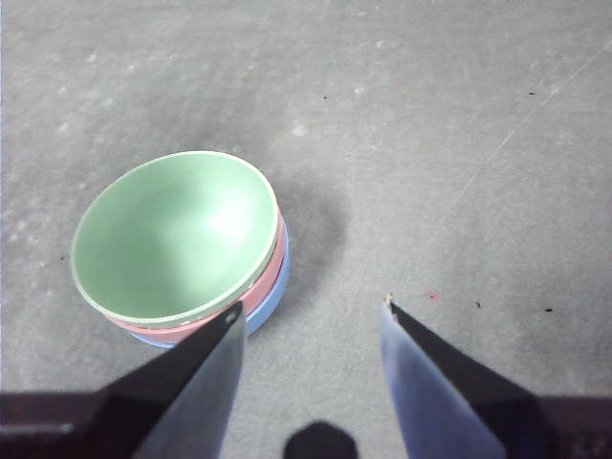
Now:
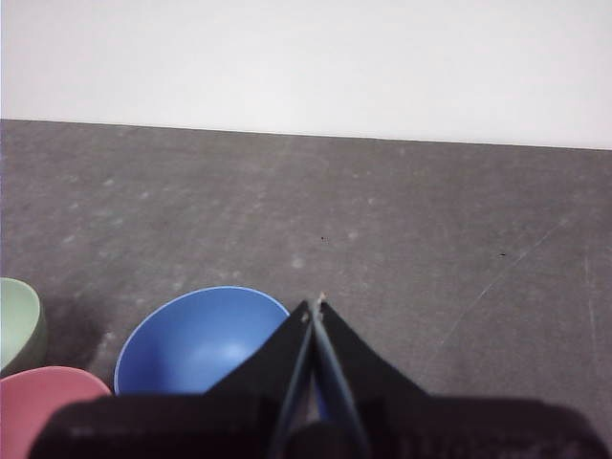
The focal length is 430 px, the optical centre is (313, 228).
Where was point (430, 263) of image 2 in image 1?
[446, 113]
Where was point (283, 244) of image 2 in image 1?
[283, 109]
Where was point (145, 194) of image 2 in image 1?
[131, 67]
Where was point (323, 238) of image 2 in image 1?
[326, 97]
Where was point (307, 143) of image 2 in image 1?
out of view
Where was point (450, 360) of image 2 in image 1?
[463, 220]
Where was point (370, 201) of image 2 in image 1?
[379, 44]
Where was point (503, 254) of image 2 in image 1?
[532, 93]
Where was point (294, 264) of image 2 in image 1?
[295, 132]
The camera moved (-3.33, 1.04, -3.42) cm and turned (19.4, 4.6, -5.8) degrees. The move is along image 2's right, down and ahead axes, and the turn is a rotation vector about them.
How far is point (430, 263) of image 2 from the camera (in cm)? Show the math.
Match in image 1: (446, 113)
Lens distortion: small
Without the rotation = (446, 113) rotated by (-19.4, -4.6, 5.8) degrees = (409, 274)
Disparity in x = 409 - 430 = -21 px
Pixels from centre = 409 - 313 = 96 px
Depth = (focal length × move right - pixels from centre × move ahead) / disparity = (430 × (-3.33) - 96 × (-3.42)) / (-21) = (-1431.9 - (-328.32)) / (-21) = -1103.58 / (-21) = 52.6 cm
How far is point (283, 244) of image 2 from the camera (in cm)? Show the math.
Match in image 1: (283, 109)
Lens distortion: small
Without the rotation = (283, 109) rotated by (-19.4, -4.6, 5.8) degrees = (254, 253)
Disparity in x = 254 - 283 = -29 px
Pixels from centre = 254 - 313 = -59 px
Depth = (focal length × move right - pixels from centre × move ahead) / disparity = (430 × (-3.33) - (-59) × (-3.42)) / (-29) = (-1431.9 - 201.78) / (-29) = -1633.68 / (-29) = 56.3 cm
